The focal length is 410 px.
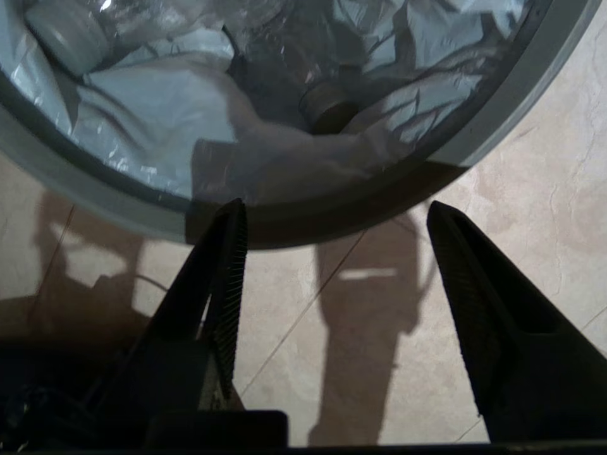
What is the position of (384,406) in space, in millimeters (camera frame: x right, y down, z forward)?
(114, 255, 577)

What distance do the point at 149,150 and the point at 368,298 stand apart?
393mm

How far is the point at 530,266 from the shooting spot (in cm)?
47.8

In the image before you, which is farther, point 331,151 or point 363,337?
point 363,337

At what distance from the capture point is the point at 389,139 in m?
0.182

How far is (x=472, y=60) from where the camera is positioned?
0.566 feet

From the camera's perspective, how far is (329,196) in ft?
0.597

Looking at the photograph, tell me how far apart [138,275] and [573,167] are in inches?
20.60

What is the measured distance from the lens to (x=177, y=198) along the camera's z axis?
6.33 inches

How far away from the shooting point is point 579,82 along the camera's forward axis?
394 millimetres

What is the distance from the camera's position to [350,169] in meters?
0.184

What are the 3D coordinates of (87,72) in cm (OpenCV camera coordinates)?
(-8.9, -6.4, 16.8)

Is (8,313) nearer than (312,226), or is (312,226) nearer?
(312,226)

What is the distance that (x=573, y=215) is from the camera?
1.472ft

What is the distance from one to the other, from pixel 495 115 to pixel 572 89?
1.078ft

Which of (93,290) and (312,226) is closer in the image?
(312,226)

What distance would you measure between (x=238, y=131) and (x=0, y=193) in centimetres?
47.1
